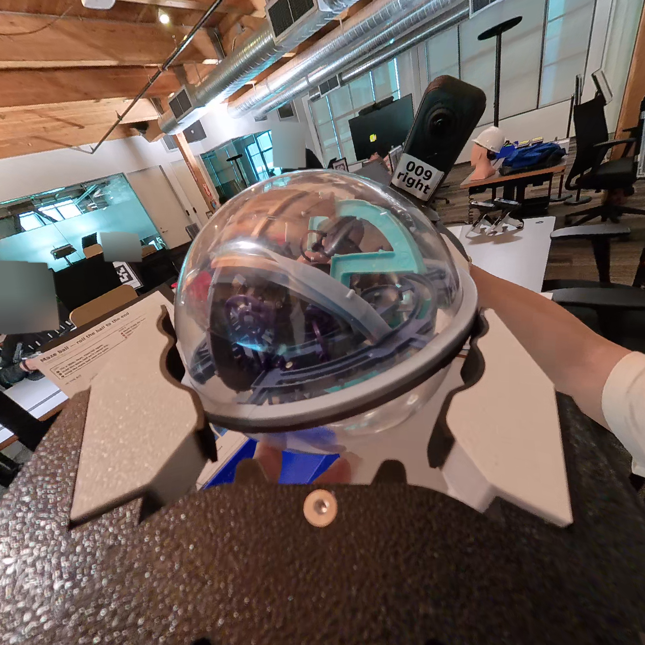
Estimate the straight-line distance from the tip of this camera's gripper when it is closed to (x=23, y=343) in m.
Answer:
2.734

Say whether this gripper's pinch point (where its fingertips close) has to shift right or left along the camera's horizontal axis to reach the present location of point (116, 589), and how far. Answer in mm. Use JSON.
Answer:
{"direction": "left", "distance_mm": 31}

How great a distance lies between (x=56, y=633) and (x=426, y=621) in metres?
0.053

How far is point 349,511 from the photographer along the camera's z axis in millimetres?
50

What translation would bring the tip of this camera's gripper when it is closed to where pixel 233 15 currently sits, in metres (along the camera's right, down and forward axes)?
(-1.290, -4.441, 3.776)

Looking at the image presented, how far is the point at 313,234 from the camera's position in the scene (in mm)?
117

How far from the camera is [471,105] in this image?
19.3 centimetres

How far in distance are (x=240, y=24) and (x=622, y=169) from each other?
5.083m

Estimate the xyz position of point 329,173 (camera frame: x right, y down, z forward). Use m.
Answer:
(0.003, -0.075, 0.136)

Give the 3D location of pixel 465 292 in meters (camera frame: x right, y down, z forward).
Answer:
(0.064, -0.014, 0.122)

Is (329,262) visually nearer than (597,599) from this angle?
No

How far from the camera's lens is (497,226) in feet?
4.843

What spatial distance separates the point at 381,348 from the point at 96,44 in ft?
17.497

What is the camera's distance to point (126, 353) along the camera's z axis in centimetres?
9.3

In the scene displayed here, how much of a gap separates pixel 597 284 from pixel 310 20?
3826mm

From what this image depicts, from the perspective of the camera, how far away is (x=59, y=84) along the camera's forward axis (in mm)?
3882

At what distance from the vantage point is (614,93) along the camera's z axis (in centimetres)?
486.9

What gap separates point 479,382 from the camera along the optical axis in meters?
0.082

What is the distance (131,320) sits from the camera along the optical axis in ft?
2.165

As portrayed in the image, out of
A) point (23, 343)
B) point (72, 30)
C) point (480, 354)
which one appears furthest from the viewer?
point (72, 30)

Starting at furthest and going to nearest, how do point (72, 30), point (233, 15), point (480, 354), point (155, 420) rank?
point (233, 15)
point (72, 30)
point (480, 354)
point (155, 420)

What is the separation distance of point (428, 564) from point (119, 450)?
68mm

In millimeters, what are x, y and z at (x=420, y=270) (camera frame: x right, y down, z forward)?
(41, -22, 114)

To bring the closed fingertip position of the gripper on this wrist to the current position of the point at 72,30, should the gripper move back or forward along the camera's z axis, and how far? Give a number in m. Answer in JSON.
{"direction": "forward", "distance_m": 2.933}

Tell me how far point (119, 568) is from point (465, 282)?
0.143 m

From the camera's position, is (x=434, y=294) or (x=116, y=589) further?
(x=434, y=294)

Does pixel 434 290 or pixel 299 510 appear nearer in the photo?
pixel 299 510
